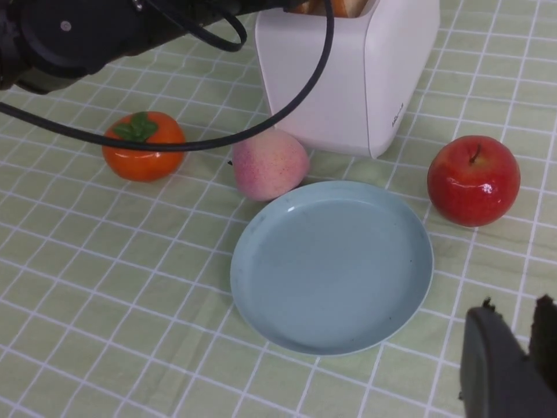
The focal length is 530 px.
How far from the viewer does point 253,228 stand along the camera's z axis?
530 mm

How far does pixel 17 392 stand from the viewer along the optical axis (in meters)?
0.503

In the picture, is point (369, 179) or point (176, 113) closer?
point (369, 179)

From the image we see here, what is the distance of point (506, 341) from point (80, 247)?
1.864 ft

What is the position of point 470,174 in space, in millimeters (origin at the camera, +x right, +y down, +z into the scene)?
(166, -30, 448)

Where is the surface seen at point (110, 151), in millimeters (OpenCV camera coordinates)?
(-186, -63, 598)

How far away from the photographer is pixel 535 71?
0.597m

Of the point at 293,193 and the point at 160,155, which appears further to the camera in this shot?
the point at 160,155

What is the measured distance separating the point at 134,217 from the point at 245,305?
193 millimetres

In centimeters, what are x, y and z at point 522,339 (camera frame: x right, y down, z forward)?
(19.8, 10.6, 41.7)

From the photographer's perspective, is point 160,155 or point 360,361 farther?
point 160,155

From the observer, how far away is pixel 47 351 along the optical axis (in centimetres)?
52.3

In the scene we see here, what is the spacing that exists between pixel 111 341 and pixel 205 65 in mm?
412

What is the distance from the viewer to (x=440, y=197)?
46.8cm

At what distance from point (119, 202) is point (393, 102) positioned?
33.4 cm

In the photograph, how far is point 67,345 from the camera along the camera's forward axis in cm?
52.2

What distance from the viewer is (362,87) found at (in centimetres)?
46.8

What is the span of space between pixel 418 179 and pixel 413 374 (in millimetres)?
207

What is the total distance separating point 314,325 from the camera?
1.532 ft

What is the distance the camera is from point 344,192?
1.760ft

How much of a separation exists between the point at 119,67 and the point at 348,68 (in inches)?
18.05

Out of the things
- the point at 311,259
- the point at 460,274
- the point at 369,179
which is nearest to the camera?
the point at 460,274

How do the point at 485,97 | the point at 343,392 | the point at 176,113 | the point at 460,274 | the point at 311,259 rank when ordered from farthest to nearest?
1. the point at 176,113
2. the point at 485,97
3. the point at 311,259
4. the point at 460,274
5. the point at 343,392
